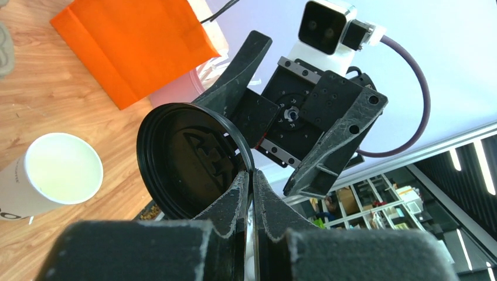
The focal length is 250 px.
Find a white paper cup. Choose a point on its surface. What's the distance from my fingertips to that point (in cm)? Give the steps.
Where the fingertips would meet: pixel (250, 172), depth: about 14.9 cm
White paper cup: pixel (52, 178), depth: about 27.9 cm
Forward = object depth - fingertip depth = 27.9 - 14.9 = 13.0 cm
Right of the fingertips: about -22.2 cm
Down from the fingertips: about 2.3 cm
Total distance = sqrt(forward^2 + right^2 + down^2) = sqrt(13.0^2 + (-22.2)^2 + 2.3^2) = 25.8 cm
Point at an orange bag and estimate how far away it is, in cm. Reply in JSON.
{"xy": [139, 41], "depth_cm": 49.0}
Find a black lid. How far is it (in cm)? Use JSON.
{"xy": [190, 140], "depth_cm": 16.9}
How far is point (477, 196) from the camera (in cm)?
370.9
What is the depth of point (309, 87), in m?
0.249
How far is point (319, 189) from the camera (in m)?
0.213
